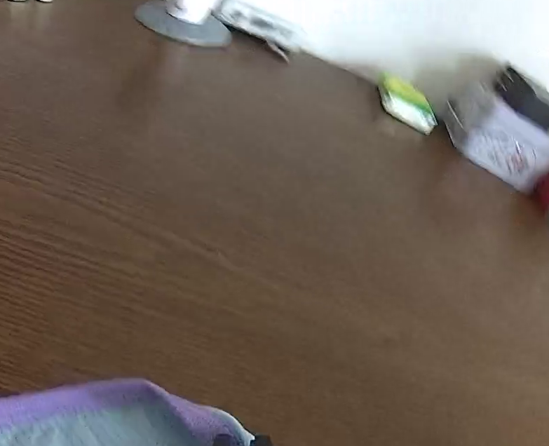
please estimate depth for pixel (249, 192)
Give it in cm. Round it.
~29 centimeters.
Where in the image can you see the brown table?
(175, 196)
